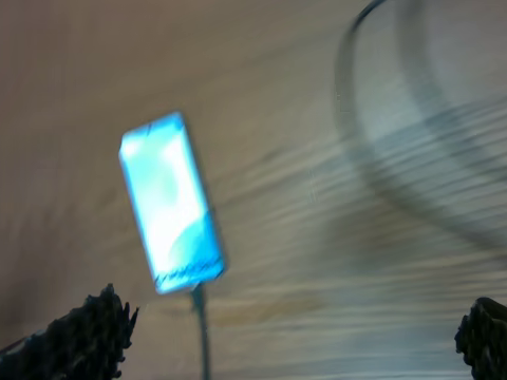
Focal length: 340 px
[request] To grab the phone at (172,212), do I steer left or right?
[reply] Left
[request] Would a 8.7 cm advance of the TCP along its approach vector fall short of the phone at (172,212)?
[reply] Yes
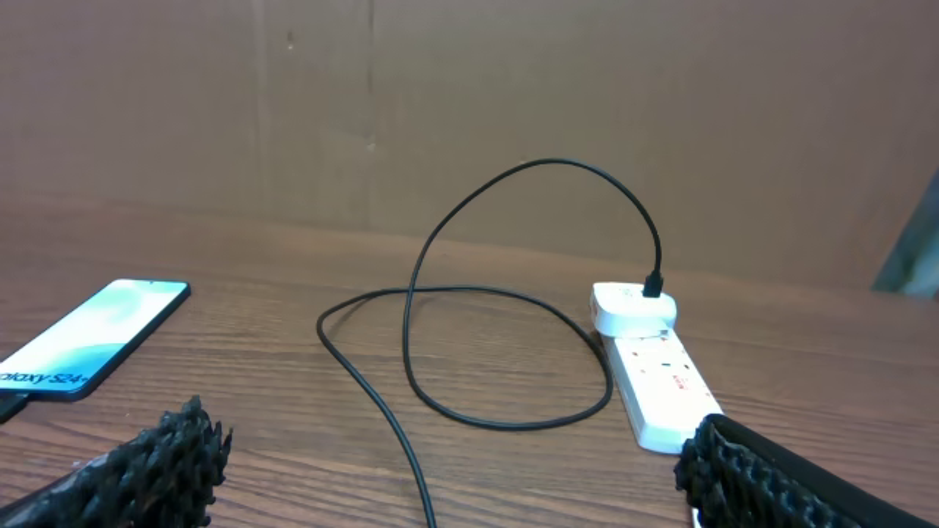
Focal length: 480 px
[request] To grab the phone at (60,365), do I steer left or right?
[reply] Left
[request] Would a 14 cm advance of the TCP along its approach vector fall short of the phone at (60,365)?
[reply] Yes
